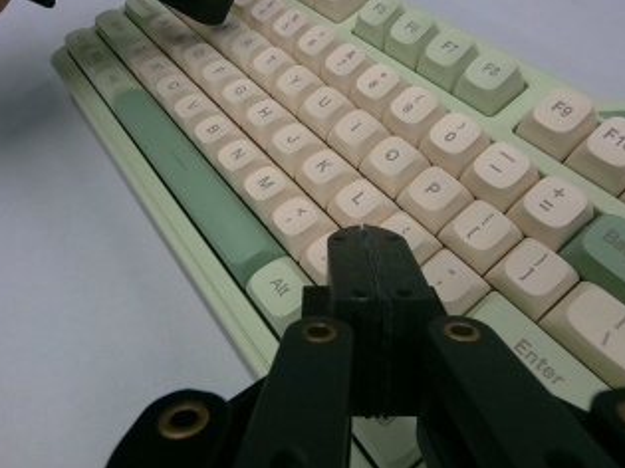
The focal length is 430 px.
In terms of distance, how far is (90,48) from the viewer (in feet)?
0.730

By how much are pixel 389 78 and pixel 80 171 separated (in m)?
0.158

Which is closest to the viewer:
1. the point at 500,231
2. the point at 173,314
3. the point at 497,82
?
the point at 500,231

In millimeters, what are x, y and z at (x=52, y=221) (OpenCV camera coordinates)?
(-121, -6, 204)

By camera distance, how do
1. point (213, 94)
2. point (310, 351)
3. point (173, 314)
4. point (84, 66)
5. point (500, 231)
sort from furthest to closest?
point (84, 66) > point (213, 94) > point (173, 314) > point (500, 231) > point (310, 351)

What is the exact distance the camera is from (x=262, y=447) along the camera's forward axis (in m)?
0.047

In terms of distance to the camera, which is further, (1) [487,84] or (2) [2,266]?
(2) [2,266]

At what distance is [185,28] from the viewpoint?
0.212 metres

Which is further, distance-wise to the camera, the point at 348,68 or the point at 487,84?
the point at 348,68

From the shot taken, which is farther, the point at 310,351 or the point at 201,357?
the point at 201,357

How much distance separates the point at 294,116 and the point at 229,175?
0.037m

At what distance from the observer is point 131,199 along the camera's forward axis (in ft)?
0.656

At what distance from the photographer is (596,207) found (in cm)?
12.2

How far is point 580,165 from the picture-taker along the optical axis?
127 millimetres

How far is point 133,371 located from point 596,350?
14.5cm

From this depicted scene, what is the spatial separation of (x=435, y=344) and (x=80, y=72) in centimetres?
23.1

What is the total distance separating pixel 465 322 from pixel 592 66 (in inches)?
7.01

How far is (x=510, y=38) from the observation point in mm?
205

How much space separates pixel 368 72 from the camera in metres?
0.162

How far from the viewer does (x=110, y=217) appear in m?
0.197

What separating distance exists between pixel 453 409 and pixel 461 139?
102 mm

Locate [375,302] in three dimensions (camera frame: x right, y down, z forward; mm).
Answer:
(11, 11, 72)

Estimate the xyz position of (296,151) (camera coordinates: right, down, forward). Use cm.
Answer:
(-0.5, -2.9, 15.5)
